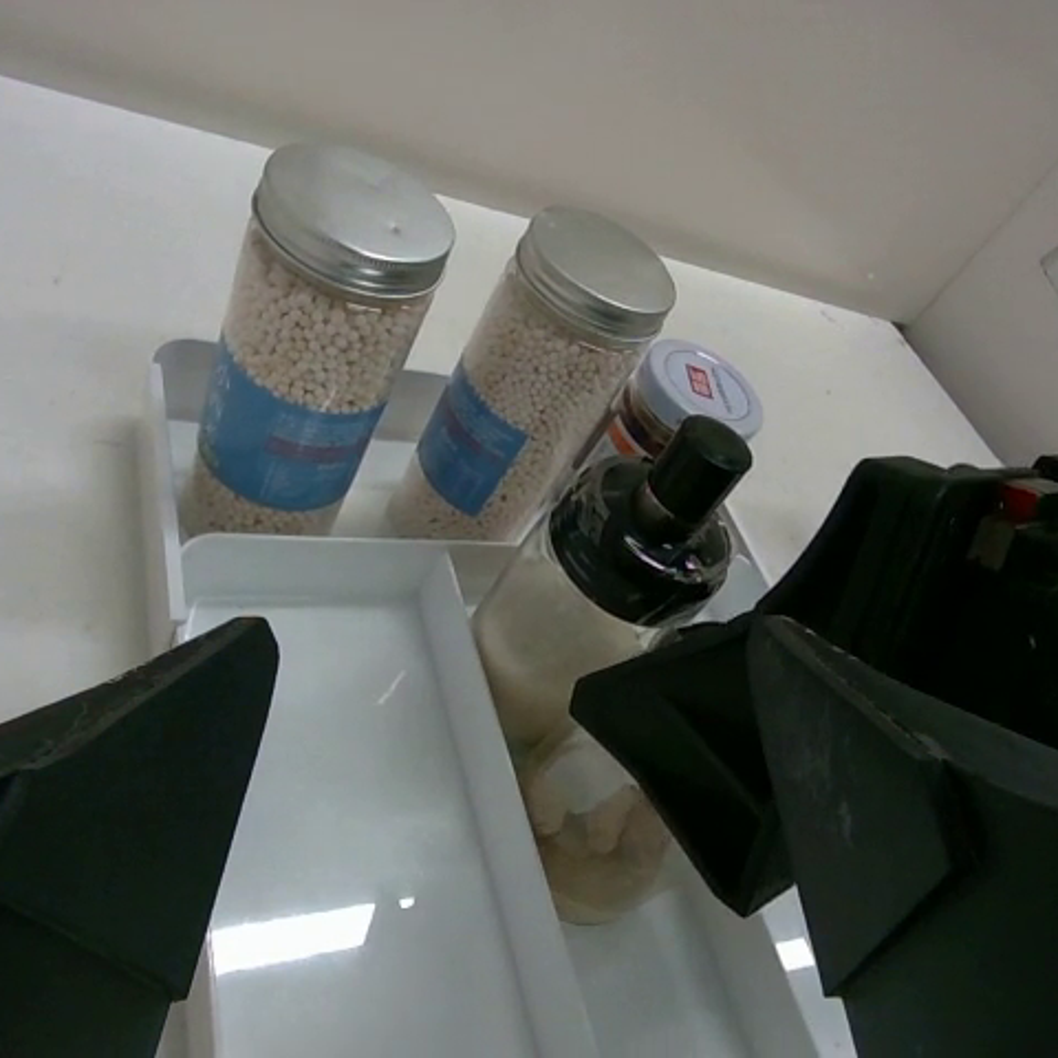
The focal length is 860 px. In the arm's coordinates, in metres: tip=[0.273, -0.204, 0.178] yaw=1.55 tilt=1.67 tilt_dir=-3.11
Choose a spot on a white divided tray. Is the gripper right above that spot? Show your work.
White divided tray: at (382, 832)
Where the gripper would land: (274, 955)
Offset right in the image: about 0.027 m
Offset up in the image: about 0.045 m
Image right, in the arm's axes = (cos(yaw), sin(yaw)) = (cos(1.55), sin(1.55)) = (0.021, 1.000)
Image up, in the arm's axes = (-sin(yaw), cos(yaw)) = (-1.000, 0.021)
Move = offset right * image right + offset up * image up = 0.027 * (0.021, 1.000) + 0.045 * (-1.000, 0.021) = (-0.044, 0.028) m
Goal = tip + move = (0.273, -0.204) + (-0.044, 0.028) = (0.229, -0.176) m
Length of the move = sqrt((-0.044)^2 + 0.028^2) = 0.052 m
Lined up (within 0.02 m)? 0.052 >= 0.02, so no
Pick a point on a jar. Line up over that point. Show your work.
Jar: at (347, 241)
Where the gripper would land: (274, 955)
Offset right in the image: about -0.048 m, ignoring height (the point only appears right of the landing spot because of the viewpoint)
Offset up in the image: about 0.131 m
Image right, in the arm's axes = (cos(yaw), sin(yaw)) = (cos(1.55), sin(1.55)) = (0.021, 1.000)
Image up, in the arm's axes = (-sin(yaw), cos(yaw)) = (-1.000, 0.021)
Move = offset right * image right + offset up * image up = -0.048 * (0.021, 1.000) + 0.131 * (-1.000, 0.021) = (-0.132, -0.045) m
Goal = tip + move = (0.273, -0.204) + (-0.132, -0.045) = (0.141, -0.249) m
Length of the move = sqrt((-0.132)^2 + (-0.045)^2) = 0.139 m
Lined up to begin with (within 0.02 m)? 0.139 >= 0.02, so no
